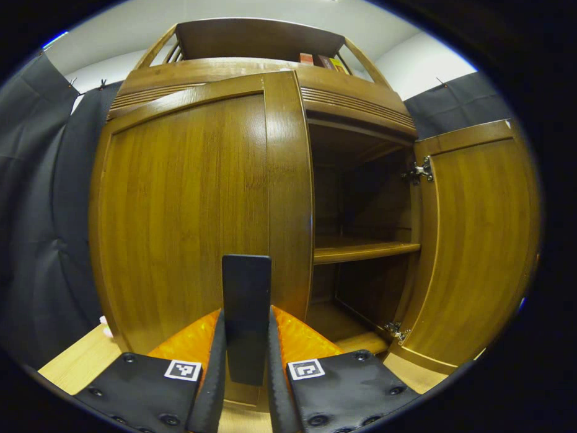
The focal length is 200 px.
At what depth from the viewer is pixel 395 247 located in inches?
12.07

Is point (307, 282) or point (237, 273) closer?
point (237, 273)

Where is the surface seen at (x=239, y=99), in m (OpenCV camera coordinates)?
(-0.039, -0.126, 0.153)

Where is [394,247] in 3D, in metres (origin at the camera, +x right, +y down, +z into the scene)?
(0.188, 0.059, 0.309)

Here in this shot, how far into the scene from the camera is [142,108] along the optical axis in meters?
0.158

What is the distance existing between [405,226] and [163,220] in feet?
1.384

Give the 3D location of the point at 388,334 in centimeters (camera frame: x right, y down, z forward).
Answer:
(26.1, 30.6, 34.9)

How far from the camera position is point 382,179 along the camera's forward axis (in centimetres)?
43.8

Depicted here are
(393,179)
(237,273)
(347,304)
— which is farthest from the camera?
(347,304)

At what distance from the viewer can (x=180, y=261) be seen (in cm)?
15.9

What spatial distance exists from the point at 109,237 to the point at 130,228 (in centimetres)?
4.4

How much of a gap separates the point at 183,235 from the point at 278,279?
0.311 feet

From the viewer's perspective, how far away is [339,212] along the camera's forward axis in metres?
0.648

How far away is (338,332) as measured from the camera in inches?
17.08

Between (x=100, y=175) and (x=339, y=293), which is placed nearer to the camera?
(x=100, y=175)

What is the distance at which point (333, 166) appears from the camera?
60.0cm

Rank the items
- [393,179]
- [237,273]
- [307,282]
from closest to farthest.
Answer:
[237,273] → [307,282] → [393,179]

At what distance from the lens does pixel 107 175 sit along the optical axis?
0.535ft

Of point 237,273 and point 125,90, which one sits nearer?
point 237,273

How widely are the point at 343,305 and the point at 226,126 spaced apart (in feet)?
2.111

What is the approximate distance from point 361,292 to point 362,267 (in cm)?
8.4

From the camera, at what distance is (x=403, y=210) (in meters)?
0.372

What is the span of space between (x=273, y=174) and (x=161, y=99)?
175 mm
